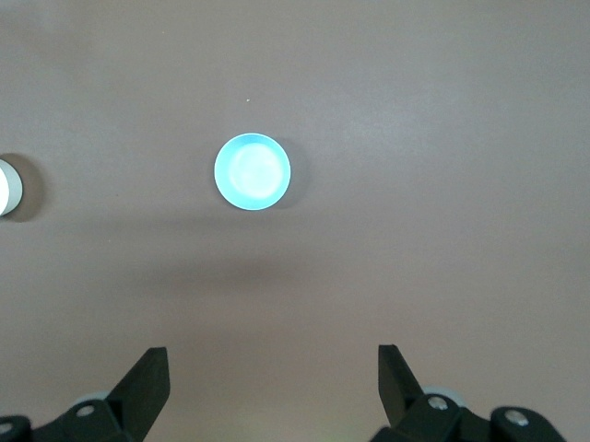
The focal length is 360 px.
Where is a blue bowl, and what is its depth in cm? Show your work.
Position in the image: (251, 171)
Endpoints: (252, 133), (252, 210)
Size in pixels = 210 − 133 = 77 px
Actual size ≈ 12.3 cm
Distance = focal length × actual size ÷ size in pixels = 360 × 12.3 ÷ 77 = 57.5 cm
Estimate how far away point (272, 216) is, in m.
0.61
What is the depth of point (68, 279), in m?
0.65
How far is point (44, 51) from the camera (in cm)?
58.6
